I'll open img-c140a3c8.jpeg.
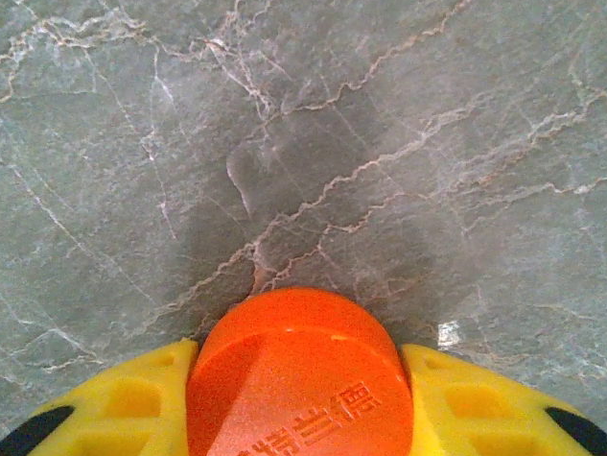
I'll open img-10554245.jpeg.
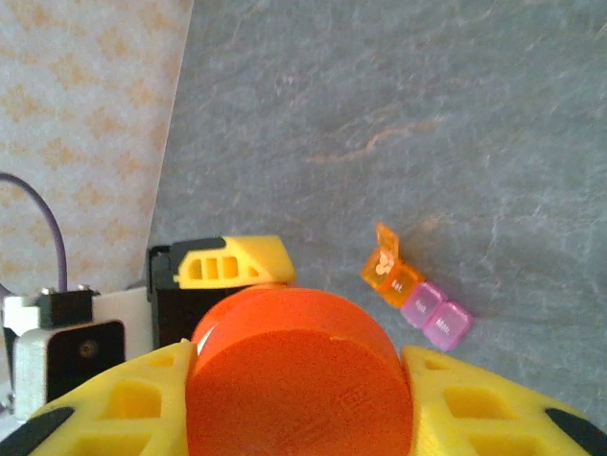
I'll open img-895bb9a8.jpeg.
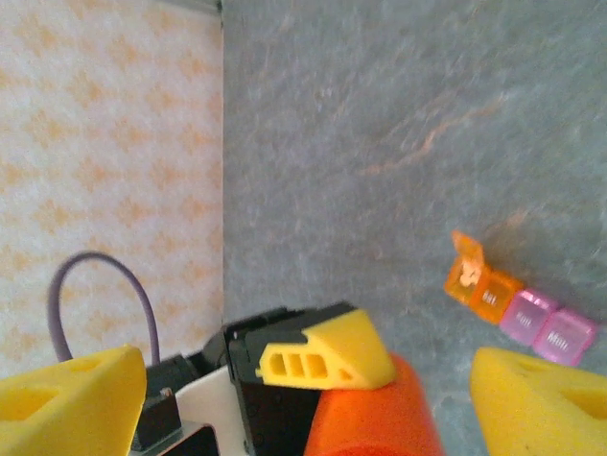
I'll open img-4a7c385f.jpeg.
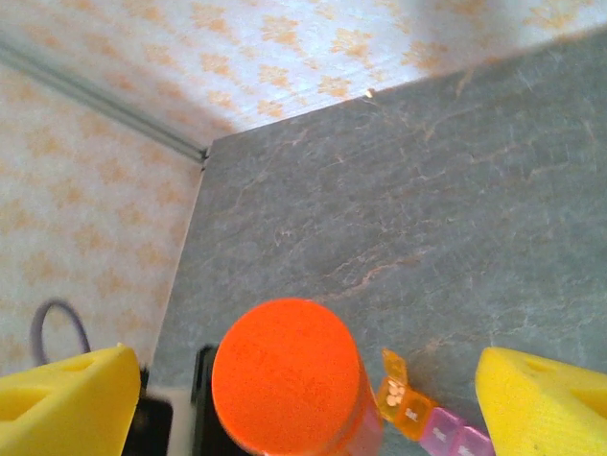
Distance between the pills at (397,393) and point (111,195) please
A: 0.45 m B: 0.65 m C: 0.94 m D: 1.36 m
B
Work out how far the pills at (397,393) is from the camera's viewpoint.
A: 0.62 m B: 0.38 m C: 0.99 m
B
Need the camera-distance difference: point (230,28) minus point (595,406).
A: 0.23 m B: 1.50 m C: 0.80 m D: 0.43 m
D
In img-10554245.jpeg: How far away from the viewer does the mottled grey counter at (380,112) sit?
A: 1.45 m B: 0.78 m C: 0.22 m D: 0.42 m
D
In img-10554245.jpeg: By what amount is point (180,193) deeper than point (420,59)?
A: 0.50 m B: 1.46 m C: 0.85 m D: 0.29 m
D
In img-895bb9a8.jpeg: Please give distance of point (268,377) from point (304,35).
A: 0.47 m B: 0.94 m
A
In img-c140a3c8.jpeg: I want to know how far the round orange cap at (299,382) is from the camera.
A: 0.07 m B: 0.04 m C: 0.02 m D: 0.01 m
A
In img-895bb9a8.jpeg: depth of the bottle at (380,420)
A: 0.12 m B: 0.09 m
A
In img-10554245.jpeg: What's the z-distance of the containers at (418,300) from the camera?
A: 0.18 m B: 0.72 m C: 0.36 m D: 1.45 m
C
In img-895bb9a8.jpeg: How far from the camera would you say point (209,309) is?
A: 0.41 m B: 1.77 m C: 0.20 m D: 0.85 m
D
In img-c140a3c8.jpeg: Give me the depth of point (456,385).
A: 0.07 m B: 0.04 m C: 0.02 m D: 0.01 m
A
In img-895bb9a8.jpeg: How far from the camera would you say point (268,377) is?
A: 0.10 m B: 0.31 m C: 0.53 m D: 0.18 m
D
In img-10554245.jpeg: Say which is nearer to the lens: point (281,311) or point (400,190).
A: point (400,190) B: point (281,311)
B
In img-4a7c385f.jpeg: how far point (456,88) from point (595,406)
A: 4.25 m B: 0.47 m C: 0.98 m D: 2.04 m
B
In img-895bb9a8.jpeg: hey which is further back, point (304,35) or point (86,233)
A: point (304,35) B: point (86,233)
B
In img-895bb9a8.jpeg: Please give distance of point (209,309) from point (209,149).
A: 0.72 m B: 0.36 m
B
